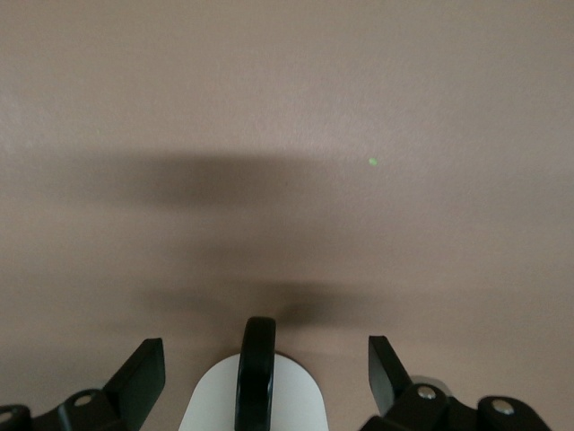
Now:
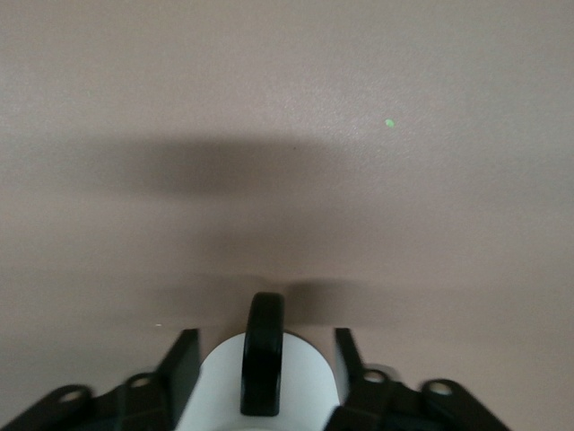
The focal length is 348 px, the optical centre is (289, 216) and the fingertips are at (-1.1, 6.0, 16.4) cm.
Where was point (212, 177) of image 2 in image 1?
[205, 190]
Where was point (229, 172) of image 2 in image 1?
[221, 186]
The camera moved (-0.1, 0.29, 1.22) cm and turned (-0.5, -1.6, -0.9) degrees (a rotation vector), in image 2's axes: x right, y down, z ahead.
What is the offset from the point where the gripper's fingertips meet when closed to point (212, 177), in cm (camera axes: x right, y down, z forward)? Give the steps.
Same point in image 1: (205, 190)
Lens distortion: small
With the camera's turn undone = (205, 190) rotated by (0.5, 1.6, 0.9) degrees = (216, 186)
Disparity in y = 186 - 177 = 9 px, too small to triangulate
Estimated depth ≈ 19.0 cm
Right of the camera = (x - centre x) · depth / focal length = (212 - 289) · 19.0 / 348 = -4.2 cm
Down from the camera = (y - centre y) · depth / focal length = (177 - 216) · 19.0 / 348 = -2.1 cm
Offset = (right, down, depth) - fingertips = (-4.2, -2.1, 19.0) - (-1.1, 6.0, 16.4) = (-3.1, -8.1, 2.6) cm
Between the fingers? no
